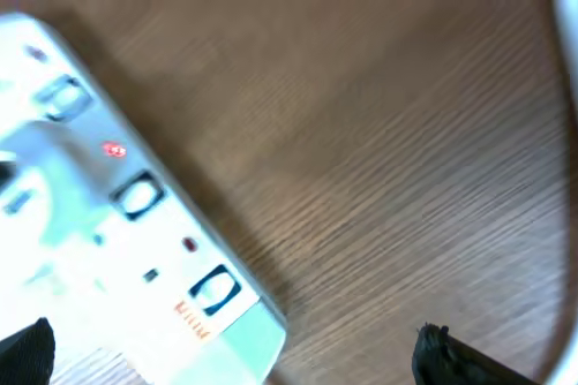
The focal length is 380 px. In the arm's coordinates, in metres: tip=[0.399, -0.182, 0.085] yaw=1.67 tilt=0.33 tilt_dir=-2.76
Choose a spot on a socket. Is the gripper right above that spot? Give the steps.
Socket: at (118, 219)
Spot straight below the gripper: (252, 256)
Gap right in the image: about -0.058 m
Gap up in the image: about 0.021 m
Image right, in the arm's axes = (cos(yaw), sin(yaw)) = (cos(1.67), sin(1.67)) = (-0.099, 0.995)
Image up, in the arm's axes = (-sin(yaw), cos(yaw)) = (-0.995, -0.099)
Move = gap right * image right + gap up * image up = -0.058 * (-0.099, 0.995) + 0.021 * (-0.995, -0.099) = (-0.015, -0.060) m
Goal = tip + move = (0.399, -0.182) + (-0.015, -0.060) = (0.384, -0.242) m
Distance to move = sqrt((-0.015)^2 + (-0.060)^2) = 0.062 m
Lined up (within 0.02 m)? 0.062 >= 0.02, so no
